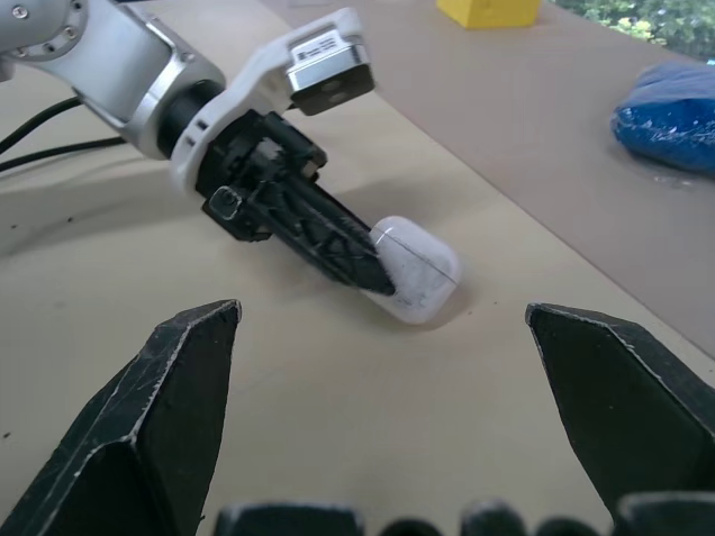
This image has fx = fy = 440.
Pixel (x=147, y=153) closer than 100 millimetres to the lens? Answer yes or no.
=> No
How much distance separates the camera from pixel (x=313, y=292)? Give it in millimetres. Leave out the unit.
=> 219
More than 300 millimetres between the camera and pixel (x=258, y=379)? Answer yes or no.
=> No
When you look at this photo, can you tell me which of the two, pixel (x=643, y=356) or pixel (x=64, y=306), is positioned farther away from the camera that took it?
=> pixel (x=64, y=306)
How far away does pixel (x=250, y=234) sit from the point where this was shot? Give it in millimetres. Leave out the unit.
=> 215
From the camera, how far is pixel (x=32, y=25)? Give it in millimetres. Leave out the unit.
=> 198
